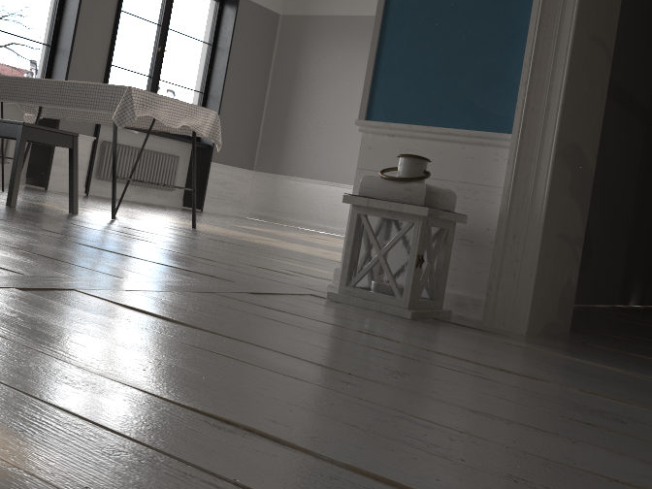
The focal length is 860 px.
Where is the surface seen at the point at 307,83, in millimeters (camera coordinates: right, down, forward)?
(-232, -1977, 10453)

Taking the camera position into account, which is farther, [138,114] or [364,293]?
[138,114]

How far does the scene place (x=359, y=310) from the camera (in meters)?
2.47

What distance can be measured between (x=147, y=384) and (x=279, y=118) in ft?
31.7

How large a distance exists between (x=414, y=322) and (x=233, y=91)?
8172 mm

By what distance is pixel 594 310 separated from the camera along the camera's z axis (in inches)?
171

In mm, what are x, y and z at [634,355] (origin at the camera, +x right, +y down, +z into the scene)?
(899, 320, 2604)

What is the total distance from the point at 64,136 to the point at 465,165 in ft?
9.00

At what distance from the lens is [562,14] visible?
261cm

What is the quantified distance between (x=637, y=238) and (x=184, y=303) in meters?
4.04

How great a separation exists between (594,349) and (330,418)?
1.63 meters

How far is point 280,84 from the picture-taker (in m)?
10.7

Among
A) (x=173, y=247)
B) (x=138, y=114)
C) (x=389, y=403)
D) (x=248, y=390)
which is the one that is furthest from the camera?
(x=138, y=114)

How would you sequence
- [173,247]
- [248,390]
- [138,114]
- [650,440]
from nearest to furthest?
[248,390], [650,440], [173,247], [138,114]

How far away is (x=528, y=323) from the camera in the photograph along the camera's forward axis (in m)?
2.62

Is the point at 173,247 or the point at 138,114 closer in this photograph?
the point at 173,247

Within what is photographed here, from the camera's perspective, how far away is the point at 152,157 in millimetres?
9527

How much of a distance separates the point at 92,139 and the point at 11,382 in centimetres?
783

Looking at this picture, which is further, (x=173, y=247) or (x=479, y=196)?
(x=173, y=247)

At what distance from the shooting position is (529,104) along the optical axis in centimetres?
264

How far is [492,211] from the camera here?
2.72 meters

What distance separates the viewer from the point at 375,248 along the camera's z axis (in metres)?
2.57

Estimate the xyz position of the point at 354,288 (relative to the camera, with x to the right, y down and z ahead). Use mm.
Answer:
(84, 130, 2593)
